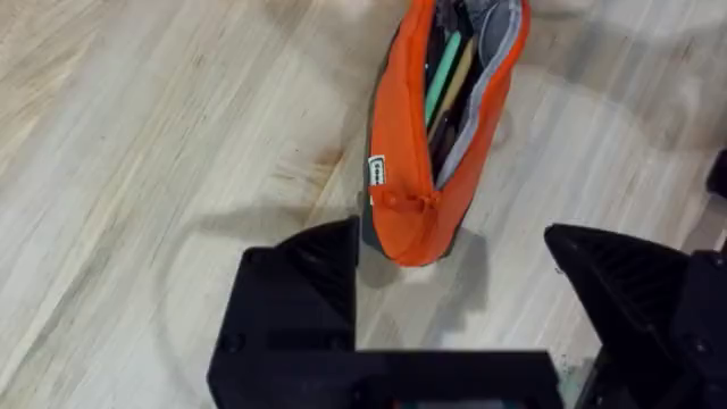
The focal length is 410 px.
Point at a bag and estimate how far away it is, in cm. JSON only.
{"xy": [425, 163], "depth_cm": 27.2}
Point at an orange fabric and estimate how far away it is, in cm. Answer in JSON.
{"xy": [417, 211], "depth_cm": 28.1}
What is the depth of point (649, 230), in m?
0.390
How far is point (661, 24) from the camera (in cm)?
41.1
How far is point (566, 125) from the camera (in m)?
0.390
